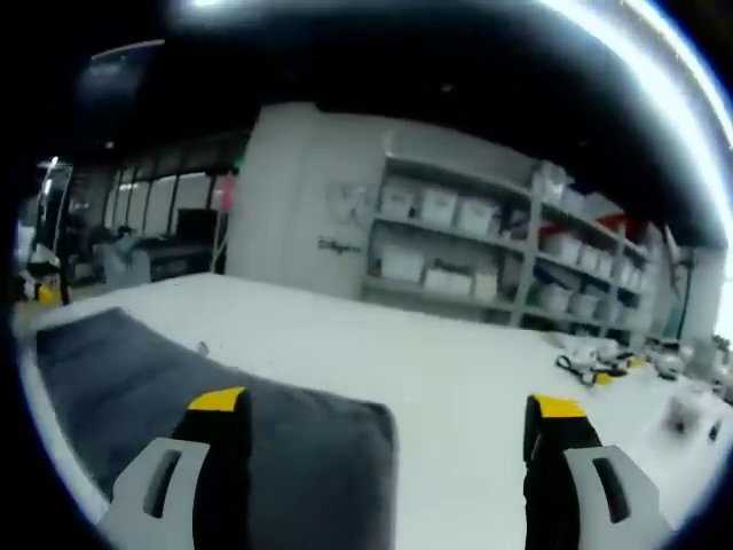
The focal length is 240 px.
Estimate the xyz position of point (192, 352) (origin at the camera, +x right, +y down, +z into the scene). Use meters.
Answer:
(-0.350, 0.124, 0.342)

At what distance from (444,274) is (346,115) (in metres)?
2.223

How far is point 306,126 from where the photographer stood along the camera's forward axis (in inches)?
91.52

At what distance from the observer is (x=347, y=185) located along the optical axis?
2.539 metres

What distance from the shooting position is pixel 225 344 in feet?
1.356

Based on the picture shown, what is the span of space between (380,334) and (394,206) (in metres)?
1.675

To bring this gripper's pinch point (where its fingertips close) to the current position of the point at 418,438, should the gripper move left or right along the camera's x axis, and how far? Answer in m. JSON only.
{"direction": "right", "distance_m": 0.040}

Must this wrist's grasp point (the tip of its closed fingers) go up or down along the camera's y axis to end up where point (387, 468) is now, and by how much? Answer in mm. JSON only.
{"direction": "down", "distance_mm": 149}

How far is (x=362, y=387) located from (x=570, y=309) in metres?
3.002

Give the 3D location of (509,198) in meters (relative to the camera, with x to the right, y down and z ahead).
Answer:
(1.398, -0.948, 2.265)

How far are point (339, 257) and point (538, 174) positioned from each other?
2.323 meters

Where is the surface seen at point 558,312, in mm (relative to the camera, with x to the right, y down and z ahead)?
(2012, 300, 2212)

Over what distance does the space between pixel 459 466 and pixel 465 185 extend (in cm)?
251.7

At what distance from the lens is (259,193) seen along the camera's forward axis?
94.26 inches

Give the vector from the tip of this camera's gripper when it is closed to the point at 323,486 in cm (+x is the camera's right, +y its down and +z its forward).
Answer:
(-6.8, 14.3, 4.7)

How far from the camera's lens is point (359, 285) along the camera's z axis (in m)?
2.684

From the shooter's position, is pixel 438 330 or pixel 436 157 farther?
pixel 436 157

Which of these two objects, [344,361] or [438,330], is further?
[438,330]

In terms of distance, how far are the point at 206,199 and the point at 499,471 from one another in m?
4.345

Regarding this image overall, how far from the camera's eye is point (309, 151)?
244.2cm

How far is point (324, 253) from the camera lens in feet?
8.659

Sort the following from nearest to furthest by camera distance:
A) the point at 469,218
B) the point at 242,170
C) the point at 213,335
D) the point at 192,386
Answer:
the point at 192,386 → the point at 213,335 → the point at 469,218 → the point at 242,170

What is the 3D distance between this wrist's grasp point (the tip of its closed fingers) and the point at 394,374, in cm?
35.4

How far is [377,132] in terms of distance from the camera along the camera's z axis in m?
2.457

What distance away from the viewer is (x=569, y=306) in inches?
89.70

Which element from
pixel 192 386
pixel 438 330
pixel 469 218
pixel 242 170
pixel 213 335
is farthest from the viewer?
pixel 242 170

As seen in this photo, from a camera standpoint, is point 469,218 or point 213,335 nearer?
point 213,335
